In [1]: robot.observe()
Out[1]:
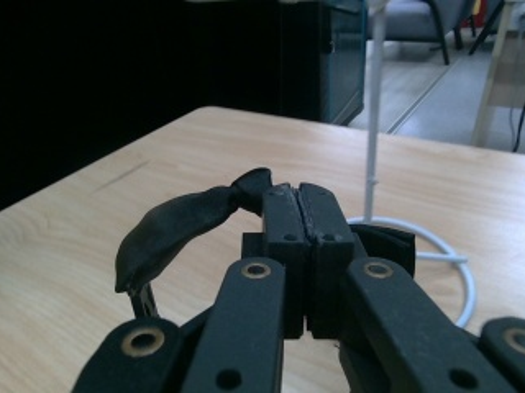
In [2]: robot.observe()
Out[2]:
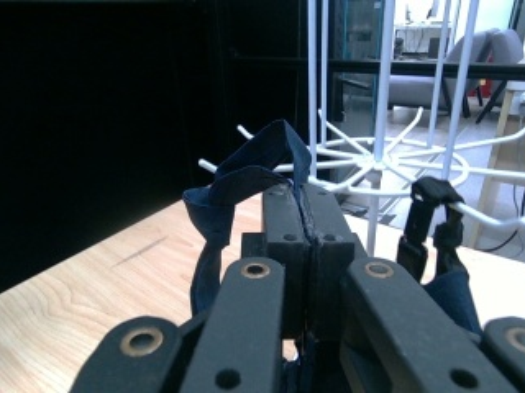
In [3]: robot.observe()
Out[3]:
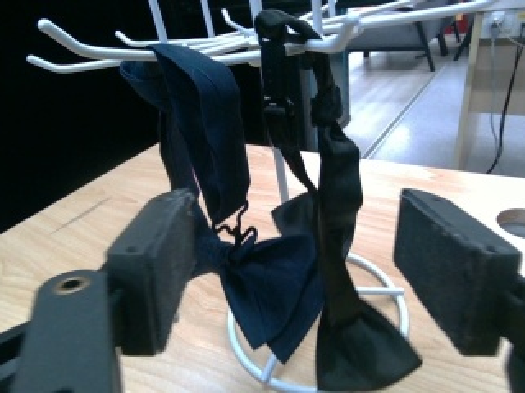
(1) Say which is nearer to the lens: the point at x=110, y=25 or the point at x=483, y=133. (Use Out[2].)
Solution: the point at x=110, y=25
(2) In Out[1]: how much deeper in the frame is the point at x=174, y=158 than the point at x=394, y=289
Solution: 16.8 inches
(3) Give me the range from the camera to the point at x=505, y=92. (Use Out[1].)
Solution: 49.5 inches
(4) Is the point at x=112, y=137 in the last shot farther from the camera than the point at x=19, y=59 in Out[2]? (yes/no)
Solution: yes
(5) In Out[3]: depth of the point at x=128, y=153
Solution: 52.0 inches
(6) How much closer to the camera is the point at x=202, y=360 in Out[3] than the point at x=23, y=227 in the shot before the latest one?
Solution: 28.8 inches
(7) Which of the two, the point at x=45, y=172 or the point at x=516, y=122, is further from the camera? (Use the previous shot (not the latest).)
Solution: the point at x=516, y=122
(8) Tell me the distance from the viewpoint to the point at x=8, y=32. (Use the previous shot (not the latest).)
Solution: 33.8 inches
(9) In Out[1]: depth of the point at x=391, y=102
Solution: 91.1 inches
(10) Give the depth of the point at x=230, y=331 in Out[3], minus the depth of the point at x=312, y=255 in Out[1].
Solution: 7.6 inches
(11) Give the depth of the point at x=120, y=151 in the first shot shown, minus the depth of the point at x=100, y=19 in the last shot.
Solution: -24.1 inches
